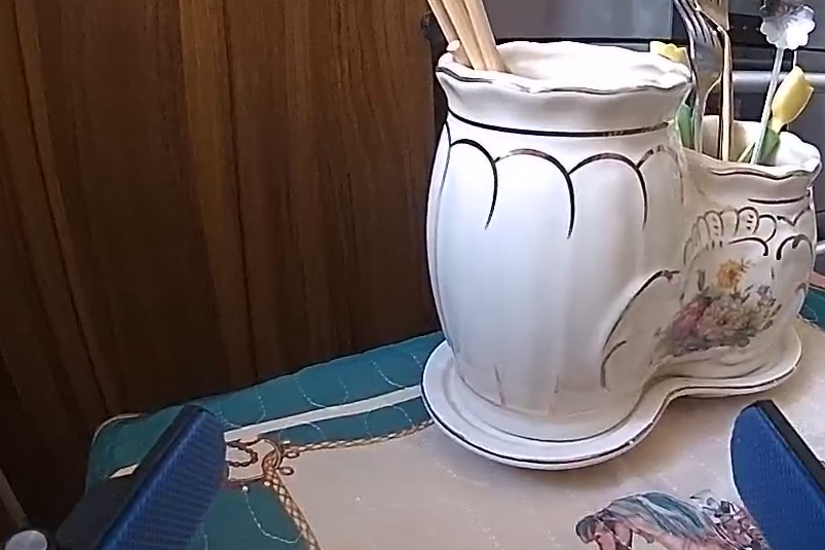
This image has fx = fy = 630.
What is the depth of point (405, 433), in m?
0.26
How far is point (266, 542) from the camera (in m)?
0.19
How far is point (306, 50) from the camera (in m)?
0.43
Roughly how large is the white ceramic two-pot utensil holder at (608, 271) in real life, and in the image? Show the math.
Physical span ≈ 14.9 cm
Edge pixels: (608, 458), (631, 51)
Apparent span = √((631 − 608)² + (458 − 51)²) = 408 px
